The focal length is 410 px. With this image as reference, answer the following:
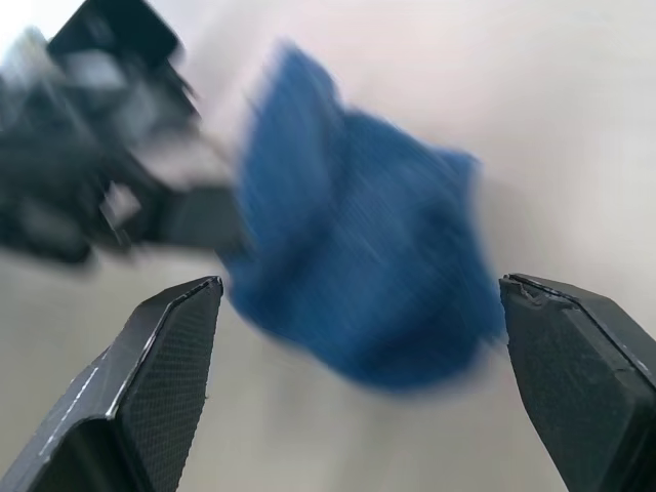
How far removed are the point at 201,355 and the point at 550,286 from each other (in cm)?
7.6

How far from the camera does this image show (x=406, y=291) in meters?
0.12

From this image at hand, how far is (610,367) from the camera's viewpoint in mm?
61

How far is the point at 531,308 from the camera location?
85 mm

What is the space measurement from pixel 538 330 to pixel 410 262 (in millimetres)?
42

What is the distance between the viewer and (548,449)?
76 millimetres

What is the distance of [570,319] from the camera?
2.79 inches

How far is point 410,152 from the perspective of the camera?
0.13 metres

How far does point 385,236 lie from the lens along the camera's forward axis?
0.12 metres

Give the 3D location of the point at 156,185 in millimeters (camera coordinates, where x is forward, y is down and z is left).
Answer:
(155, -23, 65)

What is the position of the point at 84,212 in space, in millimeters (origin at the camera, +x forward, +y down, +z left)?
(144, -12, 87)

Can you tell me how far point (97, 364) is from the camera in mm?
64

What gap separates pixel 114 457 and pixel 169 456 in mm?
13

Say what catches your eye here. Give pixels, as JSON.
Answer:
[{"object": "blue sock", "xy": [360, 278]}]

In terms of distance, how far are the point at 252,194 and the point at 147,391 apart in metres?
0.07

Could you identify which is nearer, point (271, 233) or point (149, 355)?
point (149, 355)

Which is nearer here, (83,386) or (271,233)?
(83,386)

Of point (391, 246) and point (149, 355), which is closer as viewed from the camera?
point (149, 355)
